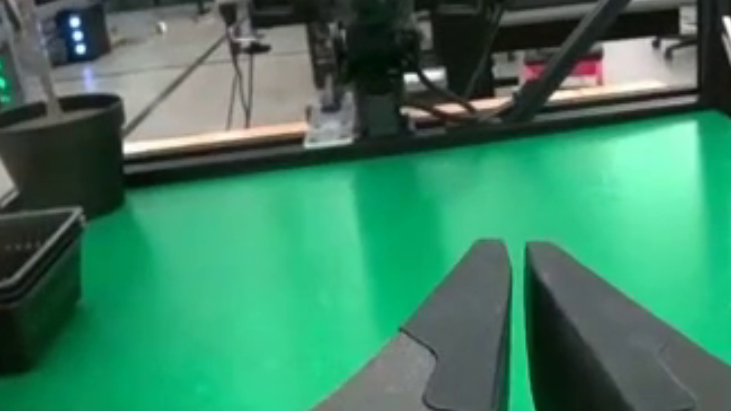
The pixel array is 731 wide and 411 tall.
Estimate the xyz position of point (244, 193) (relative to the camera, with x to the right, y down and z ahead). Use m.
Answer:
(-0.113, -0.013, 0.720)

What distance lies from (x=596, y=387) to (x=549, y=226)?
19.54 inches

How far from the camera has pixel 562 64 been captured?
750 millimetres

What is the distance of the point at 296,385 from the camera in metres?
0.419

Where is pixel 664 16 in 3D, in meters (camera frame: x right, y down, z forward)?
(0.432, -0.271, 0.999)

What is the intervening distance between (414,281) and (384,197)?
15.9 centimetres

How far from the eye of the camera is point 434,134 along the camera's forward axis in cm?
76.4

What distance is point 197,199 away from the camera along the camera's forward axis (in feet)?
2.361

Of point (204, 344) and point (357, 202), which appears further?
point (357, 202)

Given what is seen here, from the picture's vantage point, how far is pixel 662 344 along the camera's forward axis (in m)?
0.069

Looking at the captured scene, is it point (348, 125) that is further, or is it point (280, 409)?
point (348, 125)

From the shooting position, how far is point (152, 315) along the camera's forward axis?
520 millimetres

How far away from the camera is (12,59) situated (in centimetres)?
402.1

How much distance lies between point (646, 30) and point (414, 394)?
1.055 m

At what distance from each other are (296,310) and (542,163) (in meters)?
0.297

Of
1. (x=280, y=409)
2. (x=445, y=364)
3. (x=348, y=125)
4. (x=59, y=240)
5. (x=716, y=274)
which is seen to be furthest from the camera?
(x=348, y=125)

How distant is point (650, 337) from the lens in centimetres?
7.1

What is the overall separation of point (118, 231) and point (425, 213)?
27.5 cm

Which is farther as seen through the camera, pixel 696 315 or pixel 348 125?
pixel 348 125

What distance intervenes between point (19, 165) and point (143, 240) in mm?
136

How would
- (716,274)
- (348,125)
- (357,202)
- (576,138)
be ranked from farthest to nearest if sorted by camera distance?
1. (348,125)
2. (576,138)
3. (357,202)
4. (716,274)

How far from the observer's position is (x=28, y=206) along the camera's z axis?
703 mm

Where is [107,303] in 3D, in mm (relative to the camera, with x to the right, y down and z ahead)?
(-182, 69, 548)
